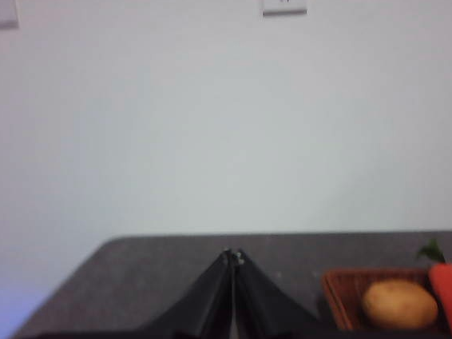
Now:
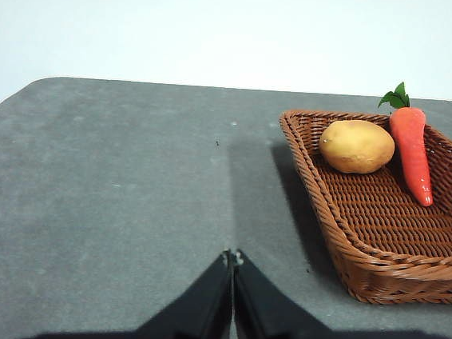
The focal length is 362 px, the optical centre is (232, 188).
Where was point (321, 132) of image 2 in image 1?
[362, 289]
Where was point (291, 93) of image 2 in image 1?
[331, 234]
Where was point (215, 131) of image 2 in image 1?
hidden
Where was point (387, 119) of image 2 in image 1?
[426, 274]
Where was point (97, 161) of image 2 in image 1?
hidden
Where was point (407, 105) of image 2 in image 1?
[443, 261]
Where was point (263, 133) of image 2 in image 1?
[306, 285]
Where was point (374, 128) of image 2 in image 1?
[413, 289]
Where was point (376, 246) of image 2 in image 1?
out of view
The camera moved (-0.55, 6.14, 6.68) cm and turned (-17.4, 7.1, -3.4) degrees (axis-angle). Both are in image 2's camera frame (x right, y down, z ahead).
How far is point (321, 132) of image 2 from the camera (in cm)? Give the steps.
Match in image 1: (362, 289)
Lens distortion: small
With the camera's turn undone = (362, 289) rotated by (17.4, -7.1, 3.4) degrees = (307, 181)
Disparity in y = 181 − 132 = 49 px
Pixels from centre = 181 − 188 = -7 px
Depth = (focal length × move down − pixels from centre × move ahead) / disparity = (362 × 6.14 − (-7) × 6.68) / 49 = (2222.68 − (-46.76)) / 49 = 2269.44 / 49 = 46.3 cm
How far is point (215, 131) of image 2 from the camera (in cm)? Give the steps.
Match in image 1: hidden, so can't triangulate
Depth ≈ 55.1 cm
